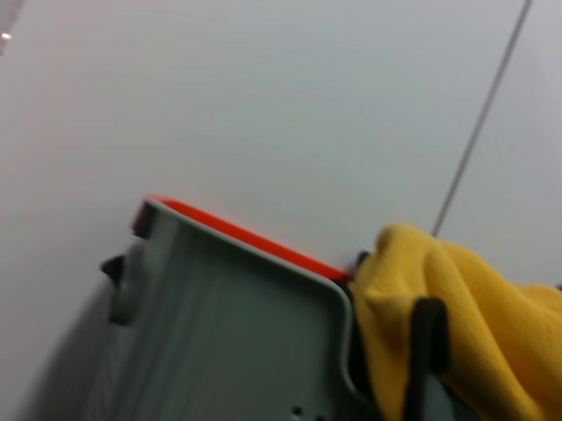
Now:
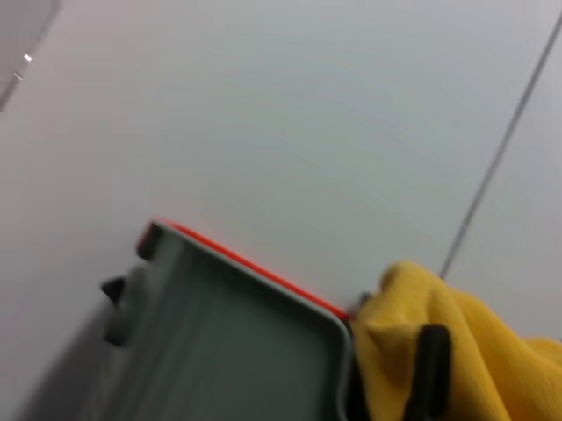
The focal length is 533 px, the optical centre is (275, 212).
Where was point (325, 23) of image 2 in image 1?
out of view
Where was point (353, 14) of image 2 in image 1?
out of view
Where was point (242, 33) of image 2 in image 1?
out of view
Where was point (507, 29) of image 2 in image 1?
out of view
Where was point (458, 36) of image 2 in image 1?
out of view
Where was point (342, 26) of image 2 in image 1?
out of view
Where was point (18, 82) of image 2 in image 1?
out of view
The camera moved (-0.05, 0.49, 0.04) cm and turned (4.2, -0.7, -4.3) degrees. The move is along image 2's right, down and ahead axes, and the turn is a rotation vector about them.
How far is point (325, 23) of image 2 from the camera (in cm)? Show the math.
In image 1: out of view, so can't triangulate
Depth ≈ 40.9 cm
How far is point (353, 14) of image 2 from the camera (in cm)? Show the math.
In image 1: out of view, so can't triangulate
Depth ≈ 41.6 cm
